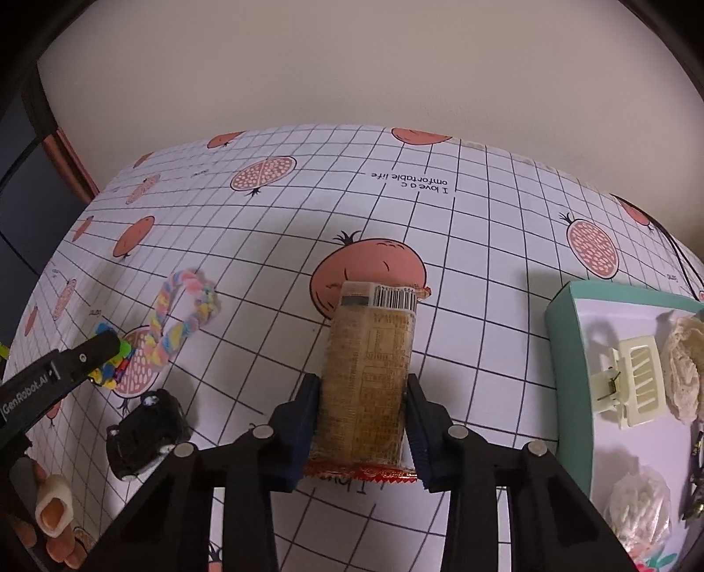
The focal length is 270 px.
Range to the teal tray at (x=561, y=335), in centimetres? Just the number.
11.6
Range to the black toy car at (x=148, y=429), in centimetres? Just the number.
10.1
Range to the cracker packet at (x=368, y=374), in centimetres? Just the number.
10.9
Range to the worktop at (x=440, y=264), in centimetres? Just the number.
16.3
